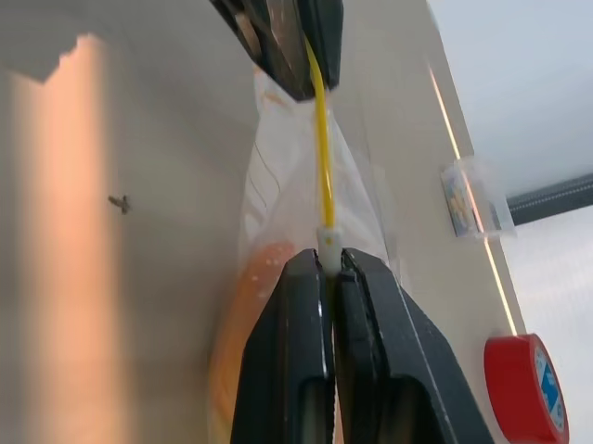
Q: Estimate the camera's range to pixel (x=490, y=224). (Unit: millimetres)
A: 424 millimetres.
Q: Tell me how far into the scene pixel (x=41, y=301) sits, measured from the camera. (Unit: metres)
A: 0.108 metres.
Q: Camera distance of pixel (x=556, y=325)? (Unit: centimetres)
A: 66.5 centimetres.
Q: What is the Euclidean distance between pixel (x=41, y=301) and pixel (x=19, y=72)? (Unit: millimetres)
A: 79 millimetres.
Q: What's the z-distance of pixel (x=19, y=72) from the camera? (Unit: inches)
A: 4.8 inches.
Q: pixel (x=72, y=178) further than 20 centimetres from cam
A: Nope.
